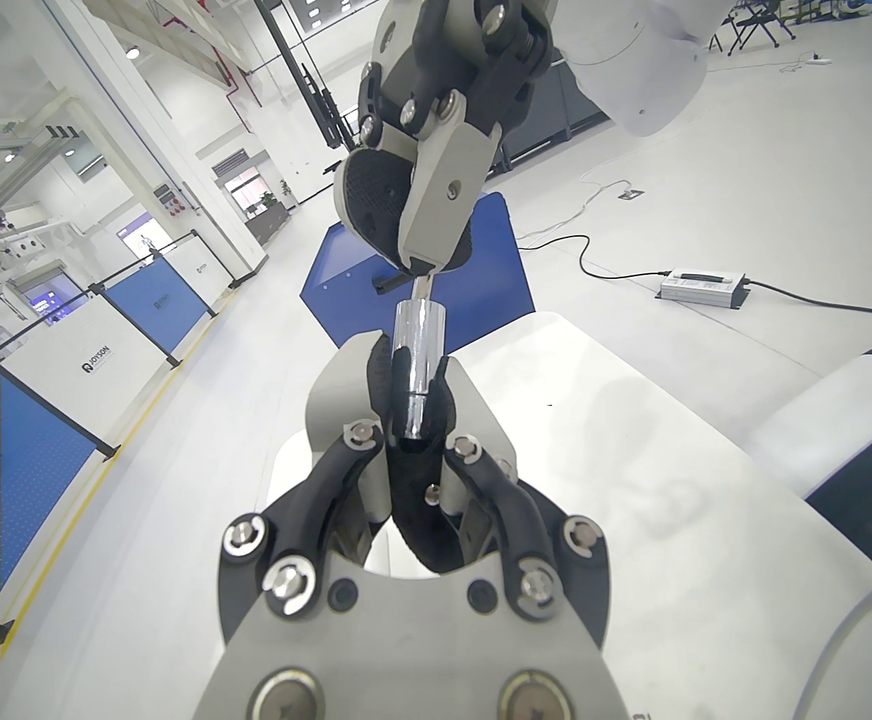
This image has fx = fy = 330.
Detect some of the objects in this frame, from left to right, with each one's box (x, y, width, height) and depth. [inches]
white partition panel: [3, 297, 163, 140], 111.7 in
blue partition panel: [106, 257, 100, 96], 155.1 in
white partition panel: [165, 237, 68, 68], 199.0 in
blue partition panel: [300, 193, 235, 160], 25.0 in
silver power adapter: [655, 268, 94, 41], 44.4 in

